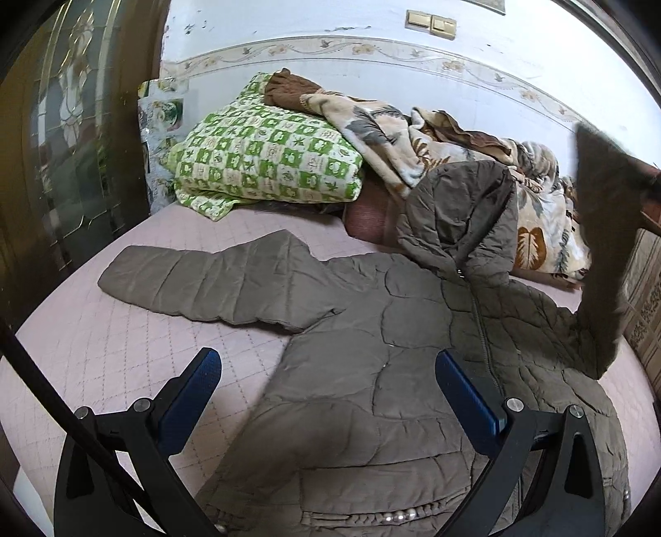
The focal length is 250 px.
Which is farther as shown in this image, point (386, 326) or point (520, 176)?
point (520, 176)

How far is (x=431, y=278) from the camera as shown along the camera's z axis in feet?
1.35

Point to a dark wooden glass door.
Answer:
(62, 131)

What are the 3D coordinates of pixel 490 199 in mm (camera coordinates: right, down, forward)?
(334, -158, 436)

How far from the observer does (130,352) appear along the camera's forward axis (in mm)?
239

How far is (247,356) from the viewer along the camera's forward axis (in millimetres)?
275

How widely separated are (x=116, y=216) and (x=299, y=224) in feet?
2.56

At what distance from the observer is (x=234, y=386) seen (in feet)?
0.78

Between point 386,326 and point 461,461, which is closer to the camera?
point 461,461

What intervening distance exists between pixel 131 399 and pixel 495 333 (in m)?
0.48

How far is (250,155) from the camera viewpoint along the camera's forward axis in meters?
0.49

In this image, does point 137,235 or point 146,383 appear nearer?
point 146,383

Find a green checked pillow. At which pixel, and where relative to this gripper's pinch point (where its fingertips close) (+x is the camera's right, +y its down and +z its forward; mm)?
(264,152), offset (-138, -297, 353)

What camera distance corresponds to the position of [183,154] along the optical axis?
523 mm

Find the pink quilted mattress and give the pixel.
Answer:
(102,351)

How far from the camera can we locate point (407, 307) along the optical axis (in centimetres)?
34.1

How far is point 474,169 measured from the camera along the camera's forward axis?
388 millimetres

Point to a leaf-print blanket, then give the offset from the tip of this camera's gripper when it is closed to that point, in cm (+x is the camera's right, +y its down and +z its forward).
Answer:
(413,135), offset (20.9, -38.4, 41.1)

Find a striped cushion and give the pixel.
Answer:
[645,289]

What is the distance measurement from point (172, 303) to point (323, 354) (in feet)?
0.75

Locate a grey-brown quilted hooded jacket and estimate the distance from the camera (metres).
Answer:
(372, 363), 0.252 metres

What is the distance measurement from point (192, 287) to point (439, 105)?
85.1 cm

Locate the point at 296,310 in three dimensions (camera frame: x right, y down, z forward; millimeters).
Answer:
(-37, 40, 285)
